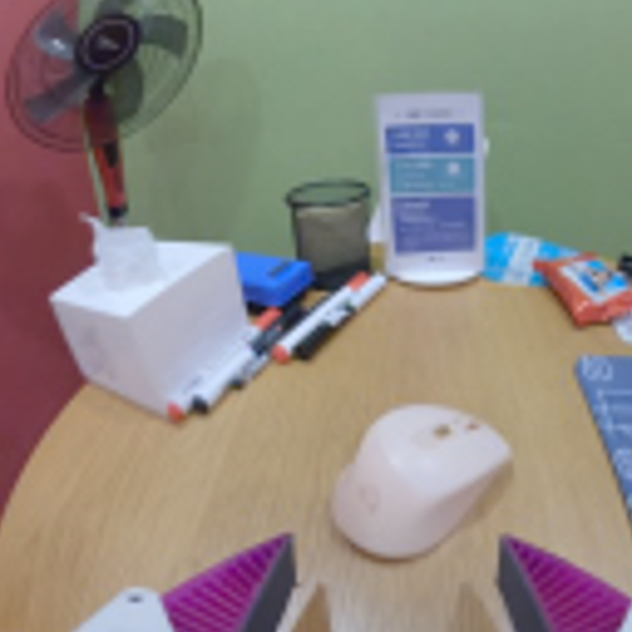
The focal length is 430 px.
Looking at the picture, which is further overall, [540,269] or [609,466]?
[540,269]

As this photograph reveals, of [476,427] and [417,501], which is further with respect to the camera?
[476,427]

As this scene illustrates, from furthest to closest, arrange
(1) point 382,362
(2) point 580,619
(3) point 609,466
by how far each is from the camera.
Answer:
(1) point 382,362 → (3) point 609,466 → (2) point 580,619

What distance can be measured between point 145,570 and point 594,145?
133.8cm

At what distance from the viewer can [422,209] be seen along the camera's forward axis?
417 mm

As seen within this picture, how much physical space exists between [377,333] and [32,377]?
120.4 centimetres

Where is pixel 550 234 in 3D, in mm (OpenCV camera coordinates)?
(692, -272, 1161)

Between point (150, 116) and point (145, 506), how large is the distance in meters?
0.859

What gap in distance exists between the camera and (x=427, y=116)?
1.228 ft

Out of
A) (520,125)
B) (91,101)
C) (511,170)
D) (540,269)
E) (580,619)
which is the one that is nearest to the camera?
(580,619)

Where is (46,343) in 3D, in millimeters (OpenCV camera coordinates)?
(-874, 45, 1181)

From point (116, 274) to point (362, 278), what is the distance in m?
0.244

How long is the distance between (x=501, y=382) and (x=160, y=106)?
0.897 metres

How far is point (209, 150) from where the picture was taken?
48.71 inches

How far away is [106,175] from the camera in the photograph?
880 millimetres

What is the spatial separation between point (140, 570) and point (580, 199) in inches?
52.45

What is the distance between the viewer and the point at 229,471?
10.70 inches

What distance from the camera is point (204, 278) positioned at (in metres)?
0.337

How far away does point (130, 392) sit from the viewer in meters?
0.342

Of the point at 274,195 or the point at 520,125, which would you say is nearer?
the point at 520,125

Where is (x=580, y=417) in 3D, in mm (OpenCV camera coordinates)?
(187, 68, 261)

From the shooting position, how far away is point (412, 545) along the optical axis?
0.637 ft

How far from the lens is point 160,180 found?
1314mm
